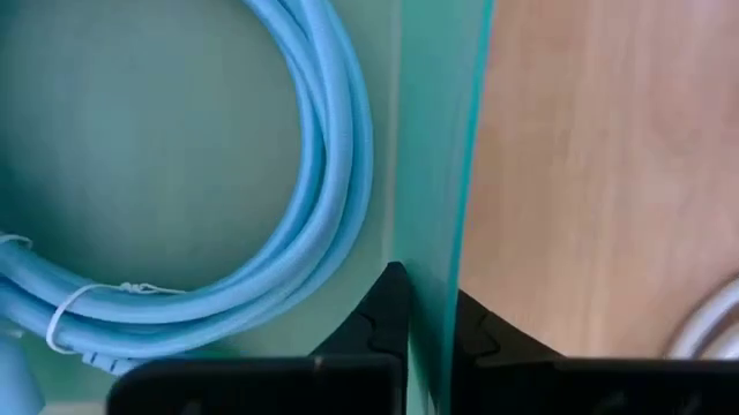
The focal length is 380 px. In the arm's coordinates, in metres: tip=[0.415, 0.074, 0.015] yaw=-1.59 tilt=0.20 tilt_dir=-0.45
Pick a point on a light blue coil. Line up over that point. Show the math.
Light blue coil: at (124, 326)
Spot straight below the gripper: (398, 260)
Error right in the picture ≈ -0.085 m
Error up in the picture ≈ -0.016 m
Picture right, in the arm's axes = (cos(yaw), sin(yaw)) = (cos(-1.59), sin(-1.59)) = (-0.019, -1.000)
Picture up, in the arm's axes = (-sin(yaw), cos(yaw)) = (1.000, -0.019)
Move = error right * picture right + error up * picture up = -0.085 * (-0.019, -1.000) + (-0.016) * (1.000, -0.019) = (-0.014, 0.085) m
Goal = tip + move = (0.415, 0.074) + (-0.014, 0.085) = (0.401, 0.159) m
Distance to move = sqrt((-0.014)^2 + 0.085^2) = 0.086 m
Already lined up (within 0.02 m)? 0.086 >= 0.02, so no
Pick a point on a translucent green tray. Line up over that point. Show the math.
Translucent green tray: at (150, 136)
Spot straight below the gripper: (398, 260)
Error right in the picture ≈ -0.076 m
Error up in the picture ≈ 0.042 m
Picture right, in the arm's axes = (cos(yaw), sin(yaw)) = (cos(-1.59), sin(-1.59)) = (-0.019, -1.000)
Picture up, in the arm's axes = (-sin(yaw), cos(yaw)) = (1.000, -0.019)
Move = error right * picture right + error up * picture up = -0.076 * (-0.019, -1.000) + 0.042 * (1.000, -0.019) = (0.043, 0.075) m
Goal = tip + move = (0.415, 0.074) + (0.043, 0.075) = (0.458, 0.149) m
Distance to move = sqrt(0.043^2 + 0.075^2) = 0.086 m
Already lined up (within 0.02 m)? 0.086 >= 0.02, so no
